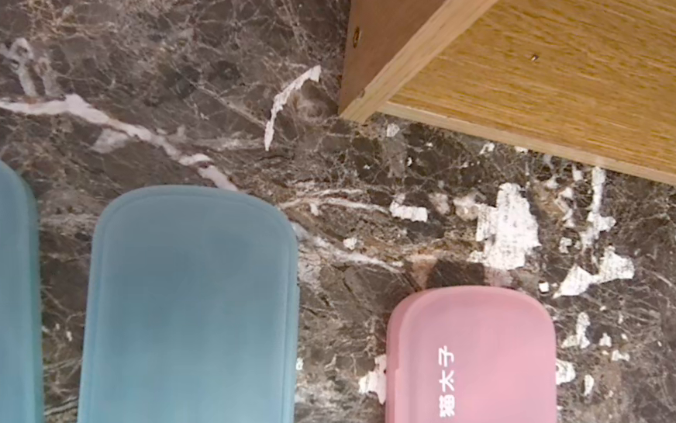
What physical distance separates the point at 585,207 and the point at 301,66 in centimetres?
15.5

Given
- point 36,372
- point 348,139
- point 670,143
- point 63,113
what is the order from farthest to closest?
point 670,143, point 348,139, point 63,113, point 36,372

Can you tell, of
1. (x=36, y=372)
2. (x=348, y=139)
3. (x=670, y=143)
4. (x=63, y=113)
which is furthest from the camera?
(x=670, y=143)

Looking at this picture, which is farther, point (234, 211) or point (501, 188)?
point (501, 188)

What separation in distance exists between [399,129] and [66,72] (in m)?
0.14

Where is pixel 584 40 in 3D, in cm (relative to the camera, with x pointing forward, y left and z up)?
(24.7, -11.3, 7.3)

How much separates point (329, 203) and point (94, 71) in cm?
10.4

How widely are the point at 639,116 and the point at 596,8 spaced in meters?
0.05

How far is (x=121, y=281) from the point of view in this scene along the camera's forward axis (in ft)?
0.59

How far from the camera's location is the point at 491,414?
213 mm

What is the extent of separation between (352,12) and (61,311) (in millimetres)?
164

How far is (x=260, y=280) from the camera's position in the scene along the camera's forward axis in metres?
0.20

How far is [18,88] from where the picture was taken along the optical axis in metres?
0.20

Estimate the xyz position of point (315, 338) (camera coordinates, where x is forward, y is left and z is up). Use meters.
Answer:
(0.216, 0.010, -0.050)

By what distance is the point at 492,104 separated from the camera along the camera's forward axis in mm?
228

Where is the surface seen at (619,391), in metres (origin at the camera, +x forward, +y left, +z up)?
(0.256, -0.139, -0.084)

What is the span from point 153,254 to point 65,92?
70mm

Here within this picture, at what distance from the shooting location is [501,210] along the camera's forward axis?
0.25m

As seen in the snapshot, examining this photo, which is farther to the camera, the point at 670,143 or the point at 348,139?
the point at 670,143

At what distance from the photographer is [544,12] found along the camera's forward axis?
0.24 m

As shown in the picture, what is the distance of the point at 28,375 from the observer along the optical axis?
0.17m

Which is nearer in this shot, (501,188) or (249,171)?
(249,171)

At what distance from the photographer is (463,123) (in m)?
0.23
